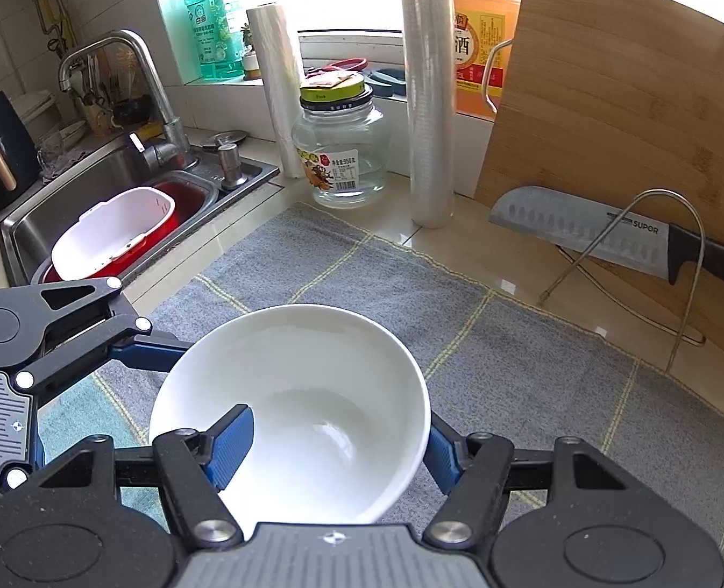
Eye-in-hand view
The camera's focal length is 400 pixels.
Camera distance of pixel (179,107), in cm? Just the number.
75.4
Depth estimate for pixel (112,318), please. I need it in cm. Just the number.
14.7
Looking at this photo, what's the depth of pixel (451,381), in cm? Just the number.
30.1
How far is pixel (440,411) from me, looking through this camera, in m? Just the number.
0.284
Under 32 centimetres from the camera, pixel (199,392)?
Yes.
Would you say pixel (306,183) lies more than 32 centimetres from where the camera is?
Yes.
